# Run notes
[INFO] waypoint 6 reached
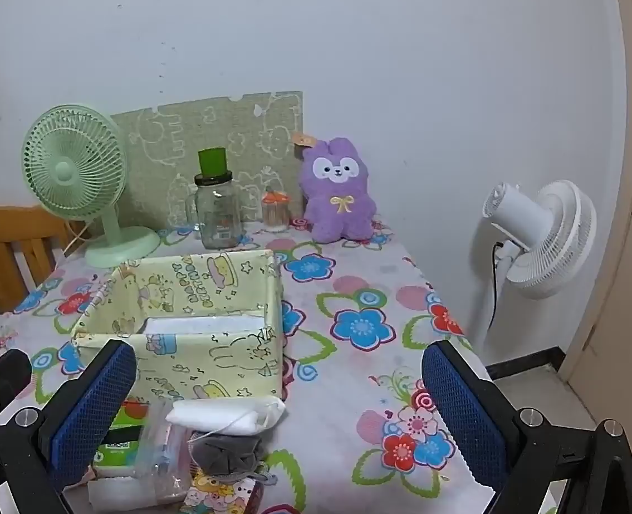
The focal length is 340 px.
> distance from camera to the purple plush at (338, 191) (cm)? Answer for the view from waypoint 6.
about 64 centimetres
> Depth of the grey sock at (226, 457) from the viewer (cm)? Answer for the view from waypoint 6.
about 22 centimetres
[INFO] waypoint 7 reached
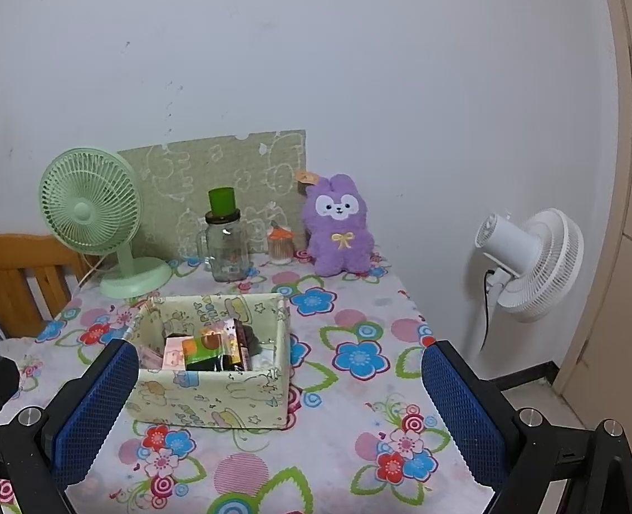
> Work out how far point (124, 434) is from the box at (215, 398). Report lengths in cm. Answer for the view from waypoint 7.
about 15 centimetres
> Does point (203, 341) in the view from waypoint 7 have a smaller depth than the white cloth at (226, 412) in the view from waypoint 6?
no
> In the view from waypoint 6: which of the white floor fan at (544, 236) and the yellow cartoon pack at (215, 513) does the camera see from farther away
the white floor fan
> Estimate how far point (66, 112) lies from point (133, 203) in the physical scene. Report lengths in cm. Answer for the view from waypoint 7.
about 38 centimetres
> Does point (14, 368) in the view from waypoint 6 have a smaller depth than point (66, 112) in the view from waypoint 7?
yes
